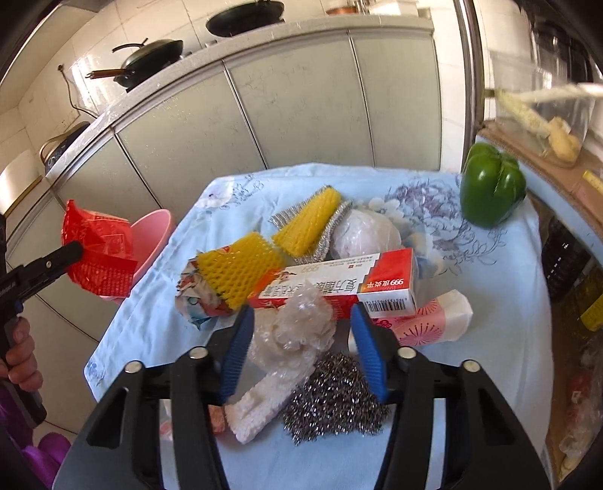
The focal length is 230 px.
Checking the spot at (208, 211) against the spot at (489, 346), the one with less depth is the spot at (489, 346).
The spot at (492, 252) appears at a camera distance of 18.1 cm.
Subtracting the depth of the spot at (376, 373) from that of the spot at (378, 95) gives 57.4 cm.
